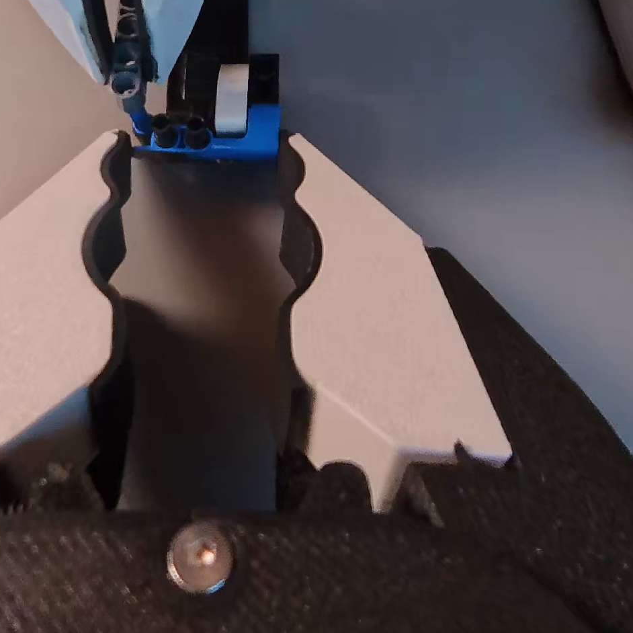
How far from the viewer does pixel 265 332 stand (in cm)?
14.9

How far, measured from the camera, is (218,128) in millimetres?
127

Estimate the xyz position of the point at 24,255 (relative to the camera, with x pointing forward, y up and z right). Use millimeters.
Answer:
(83, 10, -49)

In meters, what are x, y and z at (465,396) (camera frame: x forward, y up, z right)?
(0.079, -0.008, 0.018)

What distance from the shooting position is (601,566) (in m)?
0.068

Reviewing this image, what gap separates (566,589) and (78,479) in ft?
0.162

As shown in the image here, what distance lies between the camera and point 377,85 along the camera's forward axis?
0.160 metres

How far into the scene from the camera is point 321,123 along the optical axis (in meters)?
0.156

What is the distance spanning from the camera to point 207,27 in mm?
136

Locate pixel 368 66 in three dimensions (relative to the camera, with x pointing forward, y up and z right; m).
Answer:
(0.160, 0.078, 0.016)

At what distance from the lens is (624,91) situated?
0.173 meters

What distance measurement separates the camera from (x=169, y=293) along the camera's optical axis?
0.145m

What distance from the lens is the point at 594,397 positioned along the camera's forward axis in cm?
16.3
